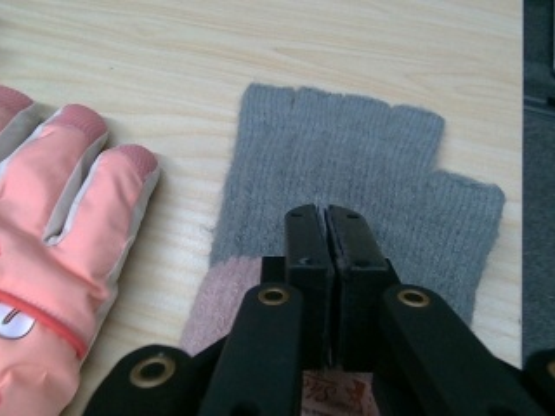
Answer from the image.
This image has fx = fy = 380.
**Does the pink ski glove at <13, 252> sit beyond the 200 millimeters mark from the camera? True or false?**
false

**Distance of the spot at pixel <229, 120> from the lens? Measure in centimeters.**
18.3 centimeters

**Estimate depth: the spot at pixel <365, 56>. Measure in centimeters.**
20.4 centimeters

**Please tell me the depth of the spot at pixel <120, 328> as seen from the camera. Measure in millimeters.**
136 millimeters

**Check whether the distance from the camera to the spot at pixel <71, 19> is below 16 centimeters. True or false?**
false

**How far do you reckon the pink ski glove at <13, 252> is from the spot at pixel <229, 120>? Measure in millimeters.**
105 millimeters

